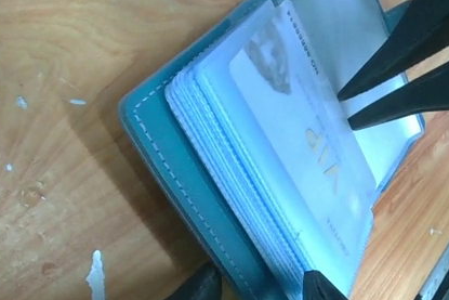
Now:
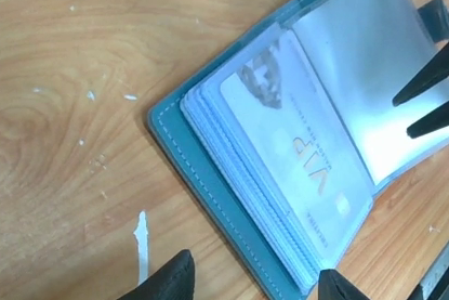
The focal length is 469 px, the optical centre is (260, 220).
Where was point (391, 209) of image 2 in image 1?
[391, 214]
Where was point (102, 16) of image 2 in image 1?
out of view
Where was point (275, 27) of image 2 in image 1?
[269, 3]
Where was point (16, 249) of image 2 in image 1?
out of view
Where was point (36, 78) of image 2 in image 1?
out of view
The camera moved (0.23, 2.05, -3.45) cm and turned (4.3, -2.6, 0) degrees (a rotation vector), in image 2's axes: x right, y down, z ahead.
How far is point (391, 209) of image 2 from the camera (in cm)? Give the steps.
Same point in image 1: (391, 214)
Lens distortion: small
With the camera's turn undone = (391, 214) rotated by (-4.3, 2.6, 0) degrees = (415, 249)
Parallax in y = 249 - 209 = 40 px
Pixels from centre = 249 - 220 = 29 px
Depth = (focal length * move down - pixels from centre * move ahead) / parallax = (469 * 2.05 - 29 * (-3.45)) / 40 = (961.45 - (-100.05)) / 40 = 1061.5 / 40 = 26.5 cm
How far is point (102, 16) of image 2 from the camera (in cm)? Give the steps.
Same point in image 1: out of view, so can't triangulate
Depth by eye ~ 15.5 cm
